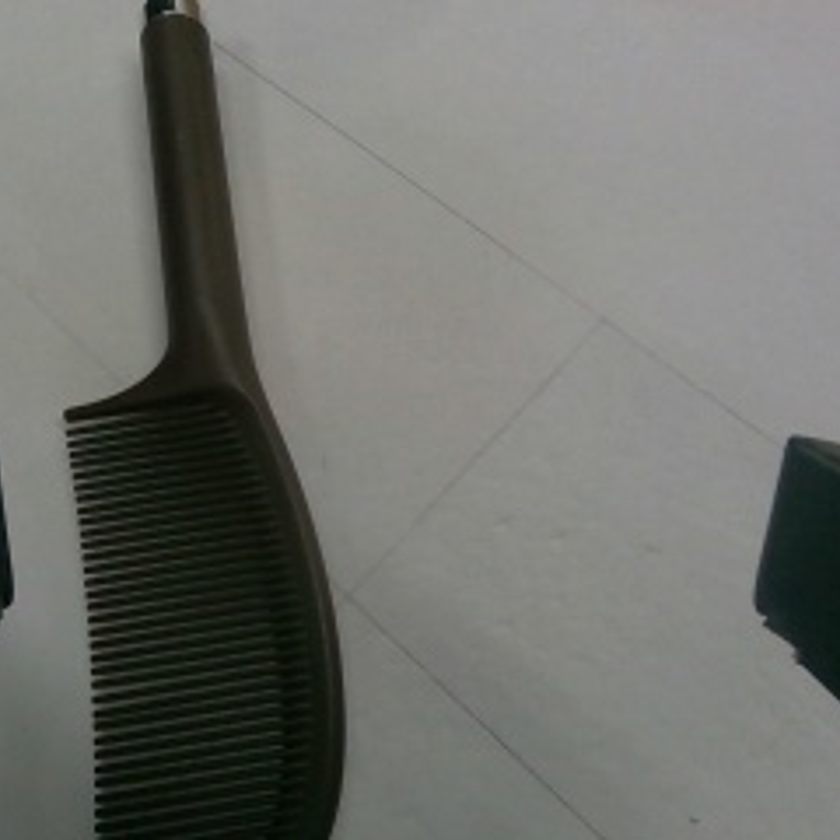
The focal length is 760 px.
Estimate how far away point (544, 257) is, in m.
0.195
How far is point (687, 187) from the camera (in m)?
0.201
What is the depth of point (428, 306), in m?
0.191
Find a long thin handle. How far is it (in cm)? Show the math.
Position in the image: (197, 208)
Edge pixels: (158, 193), (228, 186)
Span in the image = √((228 − 158)² + (193 − 186)²) = 70 px
Physical span ≈ 1.8 cm
Depth = focal length × physical span / span in the image = 760 × 1.8 / 70 = 19.5 cm
